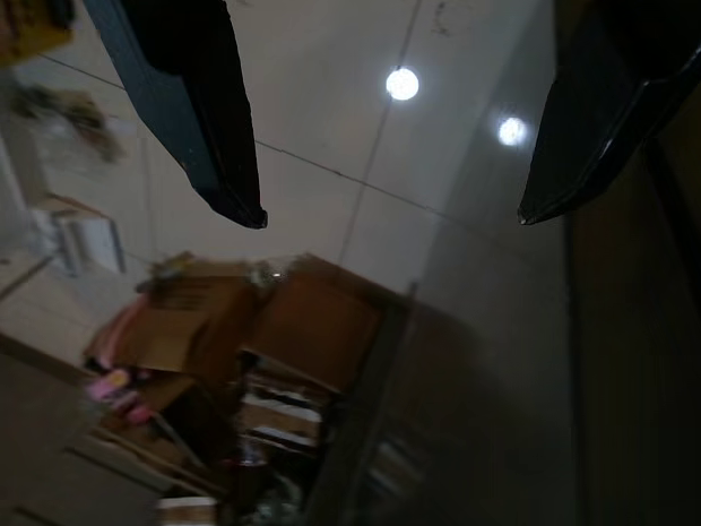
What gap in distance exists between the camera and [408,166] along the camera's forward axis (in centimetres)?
88.0

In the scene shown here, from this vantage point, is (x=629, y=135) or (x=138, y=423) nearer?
(x=629, y=135)

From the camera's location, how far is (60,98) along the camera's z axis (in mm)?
982

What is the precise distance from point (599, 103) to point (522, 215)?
0.129ft

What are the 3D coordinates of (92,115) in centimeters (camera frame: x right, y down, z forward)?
(-56.4, -32.1, 99.9)

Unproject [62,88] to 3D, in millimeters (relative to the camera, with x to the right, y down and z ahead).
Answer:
(-608, -368, 967)

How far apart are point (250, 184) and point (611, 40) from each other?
70 millimetres

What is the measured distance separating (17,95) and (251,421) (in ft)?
2.863

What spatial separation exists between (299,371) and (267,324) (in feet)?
0.423

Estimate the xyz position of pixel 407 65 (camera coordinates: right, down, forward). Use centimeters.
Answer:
(9.9, -34.3, 79.0)

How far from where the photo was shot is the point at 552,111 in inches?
3.71

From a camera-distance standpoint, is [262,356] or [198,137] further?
[262,356]

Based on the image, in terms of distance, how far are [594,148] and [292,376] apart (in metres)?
0.907

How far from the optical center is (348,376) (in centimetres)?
93.5

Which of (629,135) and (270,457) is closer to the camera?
(629,135)

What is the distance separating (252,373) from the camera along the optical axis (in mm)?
950

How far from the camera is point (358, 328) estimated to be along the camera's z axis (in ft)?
3.346

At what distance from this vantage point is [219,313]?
104.3 cm

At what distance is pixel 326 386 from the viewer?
91.4cm

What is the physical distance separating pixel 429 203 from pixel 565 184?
83.7 cm

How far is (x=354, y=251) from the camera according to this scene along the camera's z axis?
1003mm
